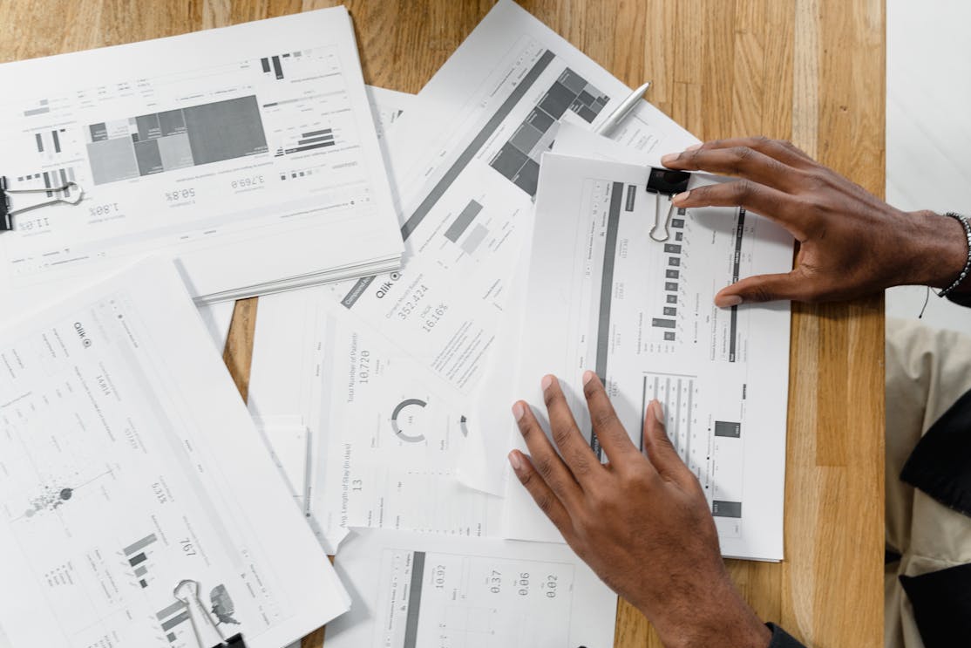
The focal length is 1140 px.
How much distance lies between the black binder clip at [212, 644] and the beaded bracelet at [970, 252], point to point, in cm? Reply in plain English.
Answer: About 64.5 centimeters.
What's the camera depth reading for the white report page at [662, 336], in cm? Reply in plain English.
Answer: The camera is 87.9 centimeters from the white report page at [662, 336].
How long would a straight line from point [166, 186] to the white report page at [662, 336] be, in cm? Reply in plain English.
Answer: I'd say 39.8 centimeters.
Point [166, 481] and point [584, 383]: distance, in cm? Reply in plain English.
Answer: Just about 31.8 centimeters.
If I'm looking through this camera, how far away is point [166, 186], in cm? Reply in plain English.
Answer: I'd estimate 88.2 centimeters.
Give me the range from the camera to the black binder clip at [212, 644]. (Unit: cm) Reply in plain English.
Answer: About 83.4 centimeters from the camera.
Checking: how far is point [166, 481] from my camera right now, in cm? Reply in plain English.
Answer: Somewhere near 84.5 centimeters.
